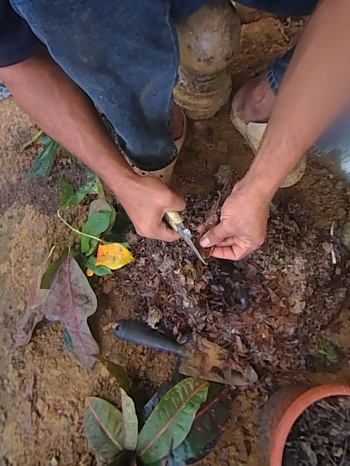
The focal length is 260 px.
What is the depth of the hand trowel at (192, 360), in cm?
45.2
